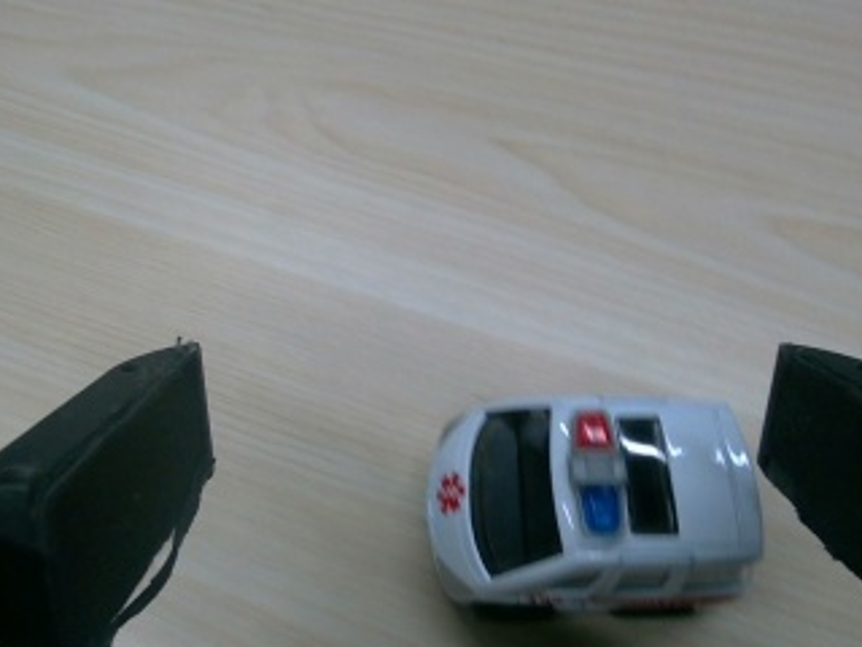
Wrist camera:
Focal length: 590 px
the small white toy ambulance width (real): 3.8 cm
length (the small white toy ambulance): 5.9 cm
